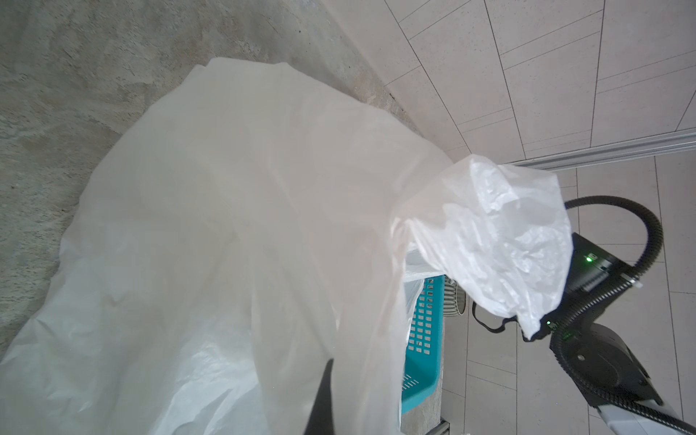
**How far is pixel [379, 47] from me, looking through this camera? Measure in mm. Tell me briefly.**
Roughly 479 mm from the viewpoint.

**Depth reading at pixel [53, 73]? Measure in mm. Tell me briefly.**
182 mm from the camera.

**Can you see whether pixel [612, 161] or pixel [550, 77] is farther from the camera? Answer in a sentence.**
Pixel [612, 161] is further.

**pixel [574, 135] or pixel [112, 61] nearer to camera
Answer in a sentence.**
Pixel [112, 61] sits closer.

